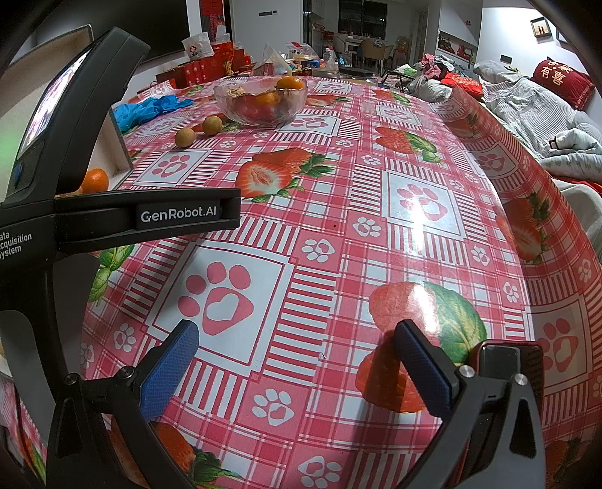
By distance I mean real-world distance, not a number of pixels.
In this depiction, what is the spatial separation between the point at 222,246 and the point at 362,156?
0.162m

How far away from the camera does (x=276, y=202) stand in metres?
0.168

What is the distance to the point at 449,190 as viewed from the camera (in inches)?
7.25

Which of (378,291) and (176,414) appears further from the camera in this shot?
(378,291)

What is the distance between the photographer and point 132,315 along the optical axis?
0.116 metres

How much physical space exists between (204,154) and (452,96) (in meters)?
0.518

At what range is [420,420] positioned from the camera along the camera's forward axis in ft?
0.264

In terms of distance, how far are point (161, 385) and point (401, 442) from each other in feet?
0.358

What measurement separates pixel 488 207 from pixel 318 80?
0.454m

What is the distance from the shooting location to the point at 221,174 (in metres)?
0.195

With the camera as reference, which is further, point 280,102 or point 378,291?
point 280,102

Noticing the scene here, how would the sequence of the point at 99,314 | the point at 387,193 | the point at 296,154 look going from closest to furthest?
the point at 99,314
the point at 387,193
the point at 296,154

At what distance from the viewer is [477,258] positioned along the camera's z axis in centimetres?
13.6

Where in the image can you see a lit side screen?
[53, 102]

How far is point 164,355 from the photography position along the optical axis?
7.2 cm

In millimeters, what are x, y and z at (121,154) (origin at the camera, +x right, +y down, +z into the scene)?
(-208, -124, 199)

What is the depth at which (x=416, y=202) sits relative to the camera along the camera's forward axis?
17.1 cm

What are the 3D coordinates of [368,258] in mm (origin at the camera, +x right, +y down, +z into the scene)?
(46, 1, 139)
